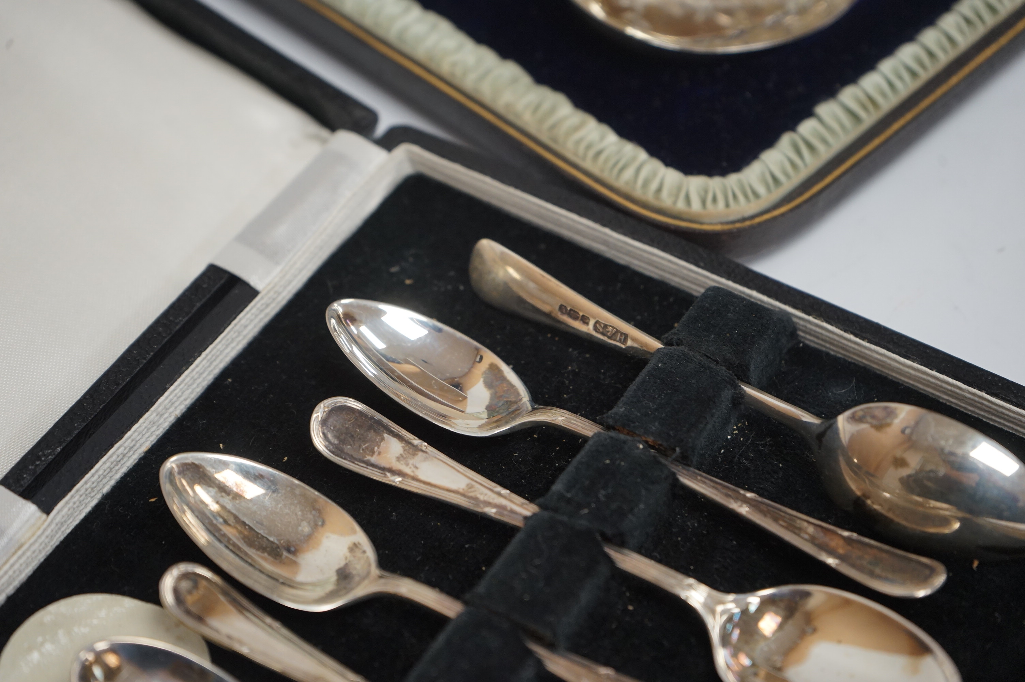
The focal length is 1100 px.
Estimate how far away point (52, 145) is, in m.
0.201
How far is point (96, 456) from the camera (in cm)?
16.6
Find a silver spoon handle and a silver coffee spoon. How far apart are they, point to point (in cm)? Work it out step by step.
Silver spoon handle: at (583, 316), depth ≈ 17.9 cm
Silver coffee spoon: at (506, 406), depth ≈ 17.1 cm
Gap in the image plane ≈ 1.9 cm
Depth gap = 17.9 − 17.1 = 0.8 cm
Total distance = √(gap in the image plane² + depth gap²) = √(1.9² + 0.8²) = 2.1 cm
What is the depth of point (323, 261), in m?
0.192
